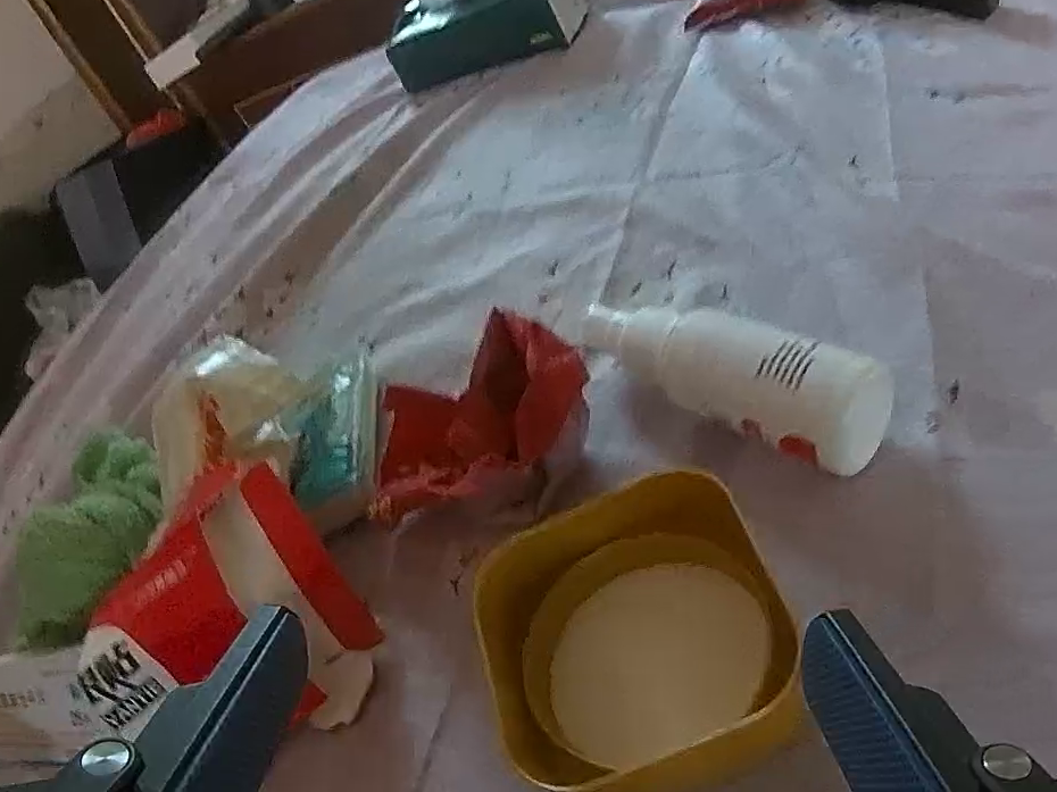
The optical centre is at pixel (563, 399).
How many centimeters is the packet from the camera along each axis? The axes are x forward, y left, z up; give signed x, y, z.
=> (16.2, 9.1, -4.8)
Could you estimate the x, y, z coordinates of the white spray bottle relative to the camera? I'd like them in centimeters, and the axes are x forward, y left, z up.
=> (16.5, -4.8, 1.0)
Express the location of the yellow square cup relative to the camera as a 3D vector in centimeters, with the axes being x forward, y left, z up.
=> (15.4, -2.0, -5.0)
